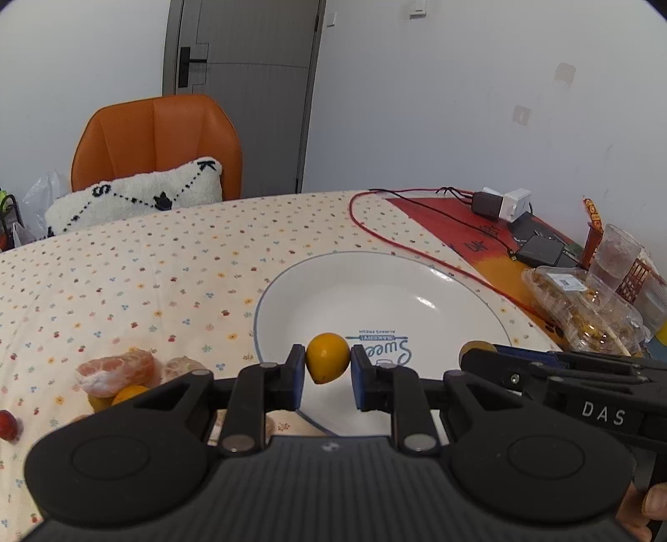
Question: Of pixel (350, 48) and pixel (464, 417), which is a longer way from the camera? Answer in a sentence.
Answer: Of pixel (350, 48) and pixel (464, 417), the one with the larger depth is pixel (350, 48).

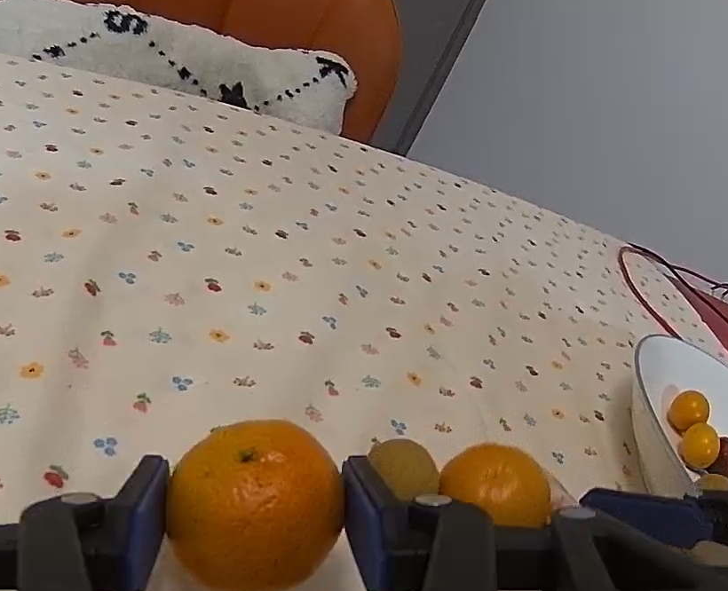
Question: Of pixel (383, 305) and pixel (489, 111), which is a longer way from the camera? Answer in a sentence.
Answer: Of pixel (383, 305) and pixel (489, 111), the one with the larger depth is pixel (489, 111).

